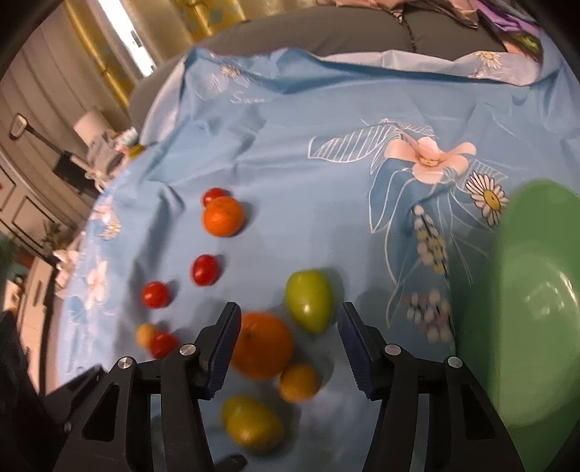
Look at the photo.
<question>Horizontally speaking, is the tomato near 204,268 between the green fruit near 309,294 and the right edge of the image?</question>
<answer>No.</answer>
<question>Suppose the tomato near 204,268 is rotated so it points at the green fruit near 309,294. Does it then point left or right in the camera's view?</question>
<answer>Right.</answer>
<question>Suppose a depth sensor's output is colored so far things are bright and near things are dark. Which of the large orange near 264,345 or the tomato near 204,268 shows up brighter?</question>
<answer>The tomato.</answer>
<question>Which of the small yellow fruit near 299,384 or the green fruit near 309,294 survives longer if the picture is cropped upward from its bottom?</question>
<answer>The green fruit.</answer>
